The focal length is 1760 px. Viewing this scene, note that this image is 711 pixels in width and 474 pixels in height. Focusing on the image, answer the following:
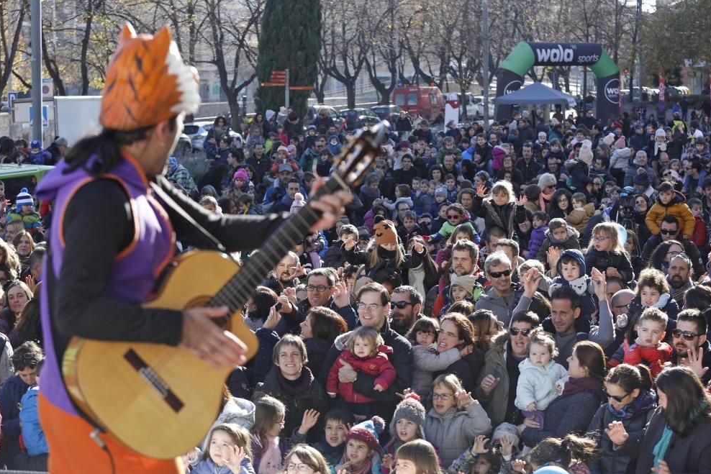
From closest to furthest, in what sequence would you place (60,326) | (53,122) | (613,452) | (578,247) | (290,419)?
(60,326) < (613,452) < (290,419) < (578,247) < (53,122)

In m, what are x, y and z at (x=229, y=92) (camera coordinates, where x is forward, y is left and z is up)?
(58.71, 4.21, 4.82)

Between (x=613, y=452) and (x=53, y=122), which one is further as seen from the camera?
(x=53, y=122)

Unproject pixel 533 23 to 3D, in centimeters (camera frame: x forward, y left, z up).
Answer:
(7357, -744, 892)

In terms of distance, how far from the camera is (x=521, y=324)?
38.6ft

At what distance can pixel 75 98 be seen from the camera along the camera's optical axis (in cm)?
3936

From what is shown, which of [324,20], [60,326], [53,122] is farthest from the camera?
[324,20]

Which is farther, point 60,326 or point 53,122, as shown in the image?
point 53,122

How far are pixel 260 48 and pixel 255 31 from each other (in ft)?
30.0

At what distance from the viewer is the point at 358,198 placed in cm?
2367

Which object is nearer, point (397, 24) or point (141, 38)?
point (141, 38)

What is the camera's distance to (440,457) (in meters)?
10.7

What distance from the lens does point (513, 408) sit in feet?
37.5

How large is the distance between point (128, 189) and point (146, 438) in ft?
2.21

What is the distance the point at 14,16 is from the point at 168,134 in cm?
4456

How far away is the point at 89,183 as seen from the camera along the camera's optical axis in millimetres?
4644

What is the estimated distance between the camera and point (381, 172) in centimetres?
2782

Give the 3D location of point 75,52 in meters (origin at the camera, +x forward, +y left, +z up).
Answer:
(62.25, 9.90, 6.53)

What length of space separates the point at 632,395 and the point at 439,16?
2439 inches

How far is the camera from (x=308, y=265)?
18.2 meters

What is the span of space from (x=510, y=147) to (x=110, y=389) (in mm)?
27254

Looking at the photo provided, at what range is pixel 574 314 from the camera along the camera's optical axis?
1238cm

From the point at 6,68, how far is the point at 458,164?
15241mm
